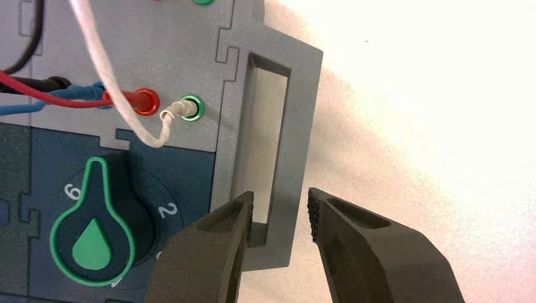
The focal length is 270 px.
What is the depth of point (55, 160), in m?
0.141
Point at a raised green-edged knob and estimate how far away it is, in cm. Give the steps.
Location: (95, 234)
Edges: (78, 281), (130, 183)
Apparent size = sqrt((130 - 78)**2 + (281 - 183)**2) = 111 px
Actual size ~ 5.1 cm
Depth = focal length * actual size / apparent size = 270 * 5.1 / 111 = 12.4 cm
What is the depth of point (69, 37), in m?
0.133
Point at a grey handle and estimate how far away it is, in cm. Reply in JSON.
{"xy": [297, 142], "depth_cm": 13.7}
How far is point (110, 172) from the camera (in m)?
0.124
